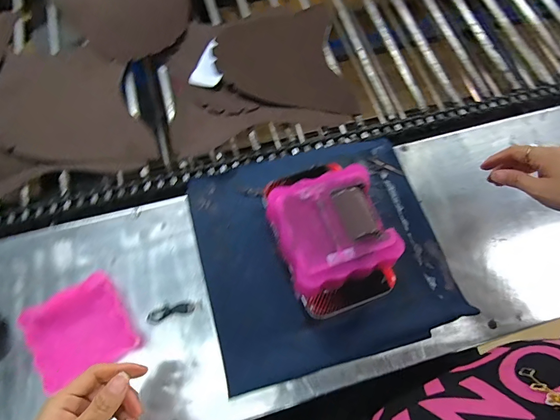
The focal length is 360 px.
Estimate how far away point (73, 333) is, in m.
0.417
